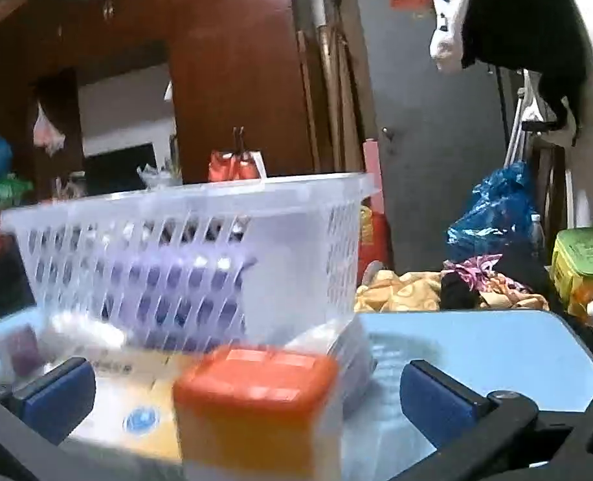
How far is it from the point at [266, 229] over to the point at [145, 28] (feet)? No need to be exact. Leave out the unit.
9
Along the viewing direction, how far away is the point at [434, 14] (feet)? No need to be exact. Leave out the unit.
8
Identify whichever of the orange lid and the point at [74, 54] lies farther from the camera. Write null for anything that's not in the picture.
point at [74, 54]
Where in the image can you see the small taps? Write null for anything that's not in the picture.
null
